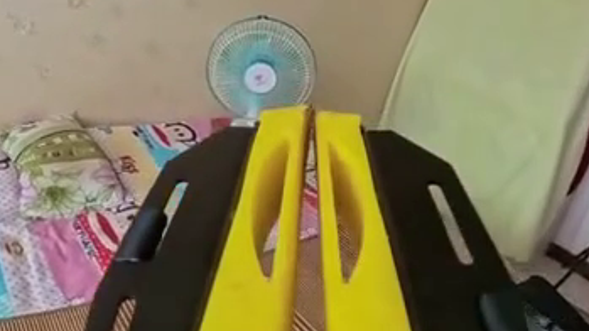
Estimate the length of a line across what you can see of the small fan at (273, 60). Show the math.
Real size ≈ 41.3 cm
Opposite edges: (210, 82), (309, 49)
Size in the image = √((309 − 210)² + (82 − 49)²) = 104 px
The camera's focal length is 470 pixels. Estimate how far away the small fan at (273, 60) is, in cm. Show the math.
Depth = focal length × real size / size in the image = 470 × 41.3 / 104 = 186.6 cm
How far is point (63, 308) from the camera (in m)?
0.952
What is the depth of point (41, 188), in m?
1.318
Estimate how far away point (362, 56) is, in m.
2.653
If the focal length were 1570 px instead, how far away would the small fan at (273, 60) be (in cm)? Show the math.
Depth = focal length × real size / size in the image = 1570 × 41.3 / 104 = 623.5 cm
